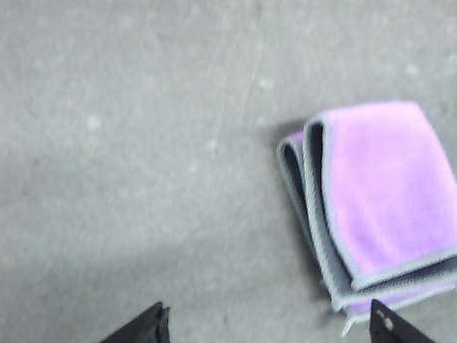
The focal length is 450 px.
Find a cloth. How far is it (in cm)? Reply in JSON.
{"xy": [385, 219], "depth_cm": 30.7}
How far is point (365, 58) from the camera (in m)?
0.370
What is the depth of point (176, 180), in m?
0.296
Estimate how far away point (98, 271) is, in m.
0.265
